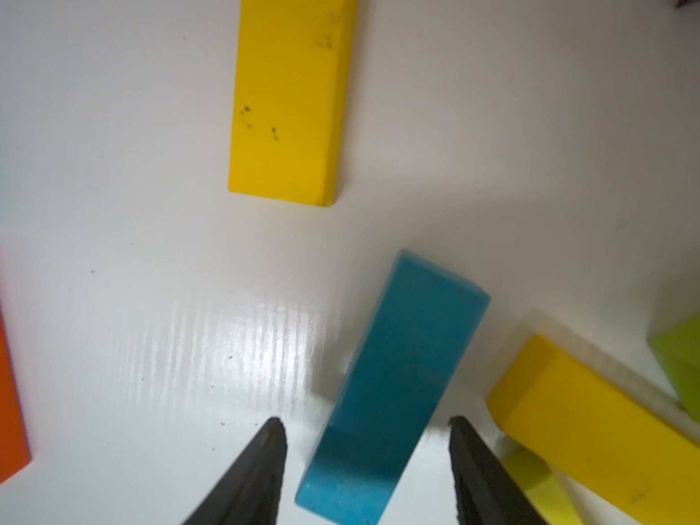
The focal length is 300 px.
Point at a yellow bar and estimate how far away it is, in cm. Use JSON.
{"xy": [555, 406], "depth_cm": 9.7}
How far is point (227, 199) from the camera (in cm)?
10.2
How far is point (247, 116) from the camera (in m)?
0.087
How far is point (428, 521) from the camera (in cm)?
12.0
